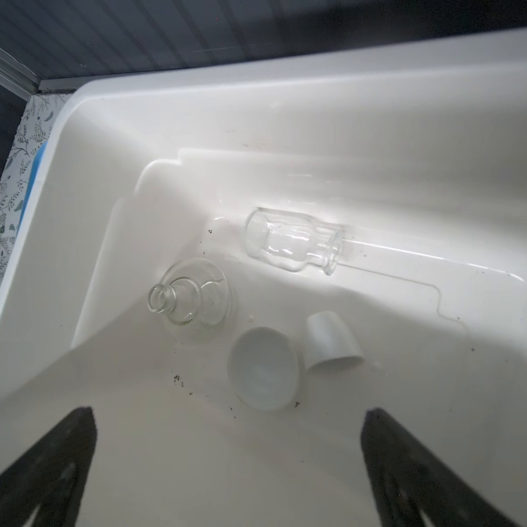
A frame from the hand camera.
Q: Reading the photo right to left like a line of Arabic text, do you come to the white bin @ (480, 150) after or before the photo's centre?
a. before
b. after
A: a
Q: If the white bin @ (480, 150) gets towed away from the middle of the image, which side goes last, right or left?
a. right
b. left
A: b
